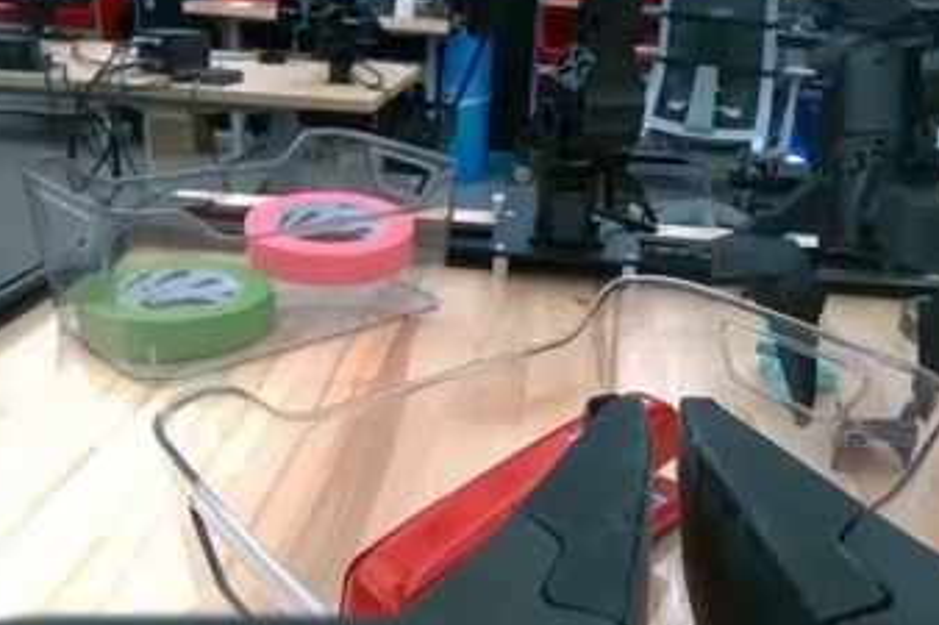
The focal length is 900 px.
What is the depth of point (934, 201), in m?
0.439
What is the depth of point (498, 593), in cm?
6.2
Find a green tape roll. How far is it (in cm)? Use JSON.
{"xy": [168, 309], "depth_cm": 54.6}
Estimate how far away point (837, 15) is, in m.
0.484
